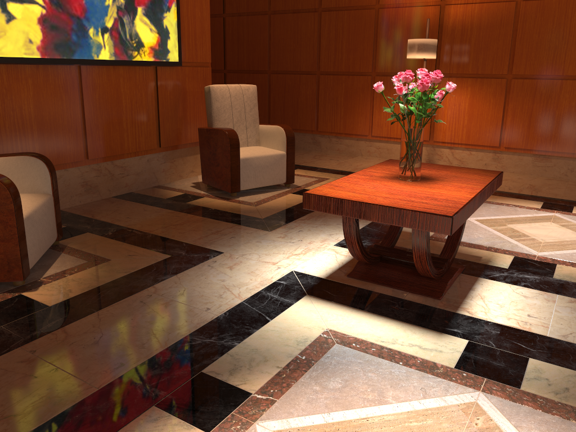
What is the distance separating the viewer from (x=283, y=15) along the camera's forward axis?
22.4 feet

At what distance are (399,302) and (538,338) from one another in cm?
63

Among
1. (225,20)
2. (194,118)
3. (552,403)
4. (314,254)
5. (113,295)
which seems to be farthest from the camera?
(225,20)

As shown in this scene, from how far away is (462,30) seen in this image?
5638 mm

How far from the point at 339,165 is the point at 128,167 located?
2536mm

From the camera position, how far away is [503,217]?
3.93 meters

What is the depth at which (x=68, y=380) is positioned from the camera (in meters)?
1.83

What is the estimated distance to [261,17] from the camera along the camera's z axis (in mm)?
7012

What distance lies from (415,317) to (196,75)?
3.58 metres

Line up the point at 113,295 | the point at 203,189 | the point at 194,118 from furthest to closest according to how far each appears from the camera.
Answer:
the point at 194,118 → the point at 203,189 → the point at 113,295

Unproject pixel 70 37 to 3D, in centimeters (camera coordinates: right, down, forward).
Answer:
(-164, -119, 375)

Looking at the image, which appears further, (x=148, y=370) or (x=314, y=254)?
(x=314, y=254)

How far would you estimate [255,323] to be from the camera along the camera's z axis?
2.25 m

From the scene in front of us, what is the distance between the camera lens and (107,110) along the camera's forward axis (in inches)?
165

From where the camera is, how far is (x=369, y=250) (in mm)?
2896

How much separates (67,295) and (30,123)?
173 cm

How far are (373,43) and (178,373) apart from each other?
527 cm

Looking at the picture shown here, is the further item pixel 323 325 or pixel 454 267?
pixel 454 267

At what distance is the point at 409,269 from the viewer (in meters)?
2.77

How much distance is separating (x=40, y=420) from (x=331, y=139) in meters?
5.64

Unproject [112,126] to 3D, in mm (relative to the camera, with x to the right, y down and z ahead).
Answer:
(-1502, -596, 4259)

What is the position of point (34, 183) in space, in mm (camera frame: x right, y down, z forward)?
(-1543, -79, 3029)

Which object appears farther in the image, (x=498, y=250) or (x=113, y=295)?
(x=498, y=250)
